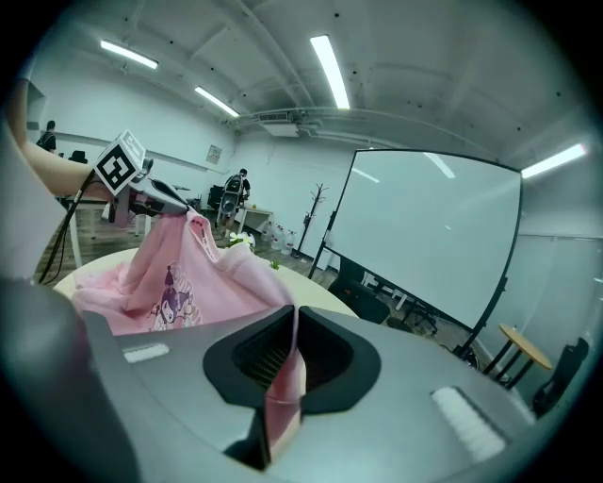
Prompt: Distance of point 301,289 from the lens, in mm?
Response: 611 millimeters

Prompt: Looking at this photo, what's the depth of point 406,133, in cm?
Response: 215 centimeters

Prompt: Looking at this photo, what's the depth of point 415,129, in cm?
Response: 200 centimeters

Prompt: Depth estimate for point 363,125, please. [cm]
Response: 249 centimeters

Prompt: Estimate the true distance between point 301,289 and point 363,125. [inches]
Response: 139 inches

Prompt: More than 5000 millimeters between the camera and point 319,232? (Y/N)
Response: N

